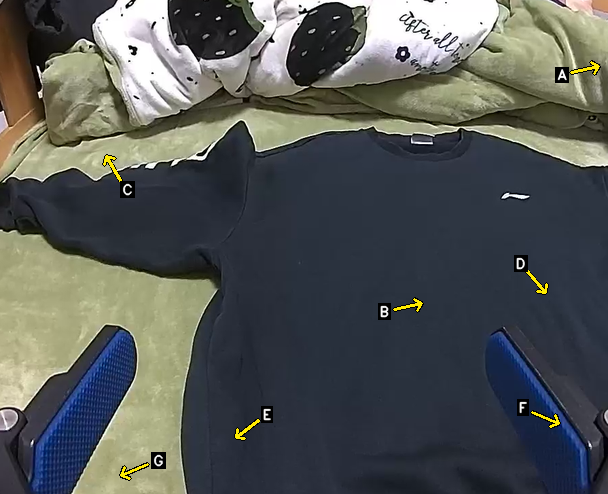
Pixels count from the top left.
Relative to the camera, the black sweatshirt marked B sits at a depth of 16 inches.
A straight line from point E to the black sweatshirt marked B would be 9 inches long.
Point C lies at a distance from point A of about 35 inches.
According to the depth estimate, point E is 12 inches from the camera.
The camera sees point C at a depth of 26 inches.
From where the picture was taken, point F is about 3 inches away.
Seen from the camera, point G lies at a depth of 11 inches.
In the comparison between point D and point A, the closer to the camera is point D.
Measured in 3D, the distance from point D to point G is 18 inches.
